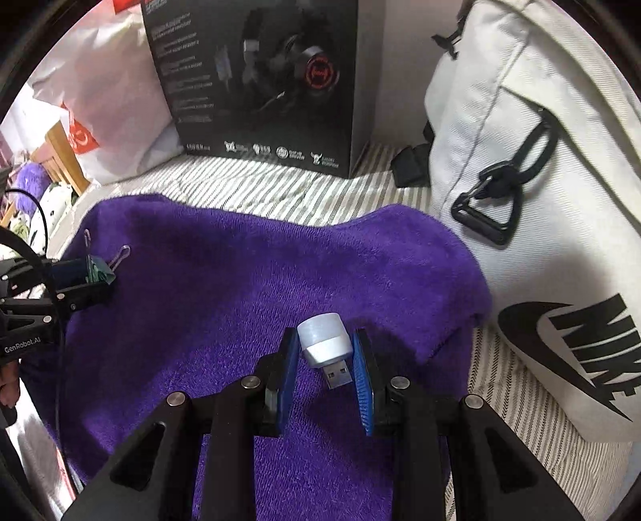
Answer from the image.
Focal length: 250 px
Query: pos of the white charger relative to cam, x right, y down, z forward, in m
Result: [0.000, 0.031, 0.106]
